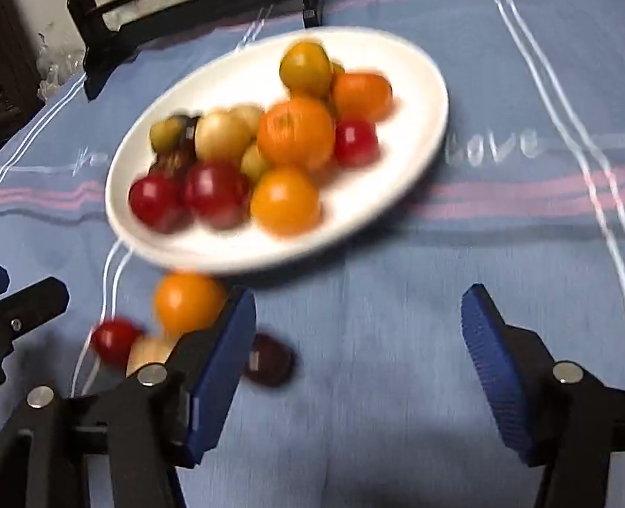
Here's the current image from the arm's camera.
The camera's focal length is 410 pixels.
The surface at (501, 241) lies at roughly 19.7 cm from the camera.
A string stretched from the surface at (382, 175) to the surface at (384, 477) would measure 17.0 cm.
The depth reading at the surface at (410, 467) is 15.1 cm.
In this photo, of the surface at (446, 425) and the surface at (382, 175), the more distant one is the surface at (382, 175).
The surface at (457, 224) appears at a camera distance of 21.2 cm.
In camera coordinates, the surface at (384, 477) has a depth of 15.1 cm.
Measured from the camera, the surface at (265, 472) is 16.7 cm away.
